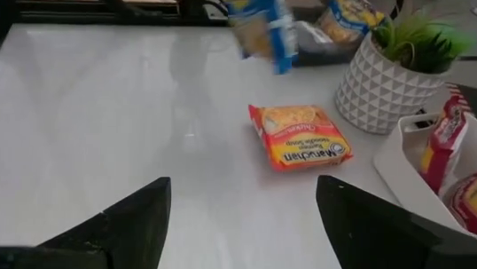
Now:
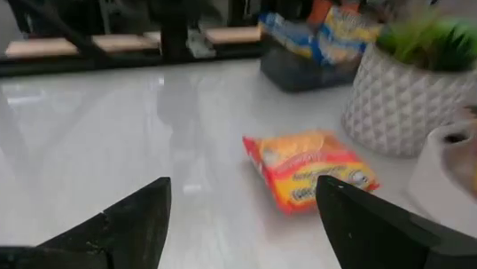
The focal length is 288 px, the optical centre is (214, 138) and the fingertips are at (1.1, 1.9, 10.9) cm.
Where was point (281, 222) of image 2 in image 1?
[273, 176]
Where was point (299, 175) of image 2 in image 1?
[291, 141]
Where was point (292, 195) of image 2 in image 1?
[283, 157]
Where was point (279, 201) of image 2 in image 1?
[273, 161]
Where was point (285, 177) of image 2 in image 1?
[280, 142]
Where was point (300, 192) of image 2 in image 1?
[290, 155]
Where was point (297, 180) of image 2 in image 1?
[289, 145]
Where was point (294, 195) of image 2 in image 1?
[286, 157]
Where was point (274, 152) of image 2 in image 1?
[273, 121]
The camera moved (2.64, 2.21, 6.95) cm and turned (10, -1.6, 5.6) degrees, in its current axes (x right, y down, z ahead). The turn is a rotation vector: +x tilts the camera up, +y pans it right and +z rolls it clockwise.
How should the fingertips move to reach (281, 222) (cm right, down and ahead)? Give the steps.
Match in image 1: (273, 176)
Lens distortion: small
Without the rotation = (273, 176) rotated by (-10, 1.6, -5.6) degrees = (290, 223)
Parallax in x = 290 - 281 = 9 px, too small to triangulate
Depth by eye: about 31.4 cm
Right of the camera = (x - centre x) * depth / focal length = (281 - 214) * 31.4 / 288 = 7.3 cm
Down from the camera = (y - centre y) * depth / focal length = (222 - 138) * 31.4 / 288 = 9.2 cm
Offset = (right, down, depth) - fingertips = (7.3, 9.2, 31.4) - (1.1, 1.9, 10.9) = (6.2, 7.3, 20.5) cm
Between the fingers? no
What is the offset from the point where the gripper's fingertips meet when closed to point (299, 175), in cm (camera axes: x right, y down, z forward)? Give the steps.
Match in image 1: (291, 141)
Lens distortion: small
Without the rotation = (291, 141) rotated by (-10, 1.6, -5.6) degrees = (303, 184)
Parallax in y = 184 - 175 = 9 px, too small to triangulate
Depth by eye: about 32.7 cm
Right of the camera = (x - centre x) * depth / focal length = (299 - 214) * 32.7 / 288 = 9.7 cm
Down from the camera = (y - centre y) * depth / focal length = (175 - 138) * 32.7 / 288 = 4.2 cm
Offset = (right, down, depth) - fingertips = (9.7, 4.2, 32.7) - (1.1, 1.9, 10.9) = (8.6, 2.3, 21.8) cm
Between the fingers? no
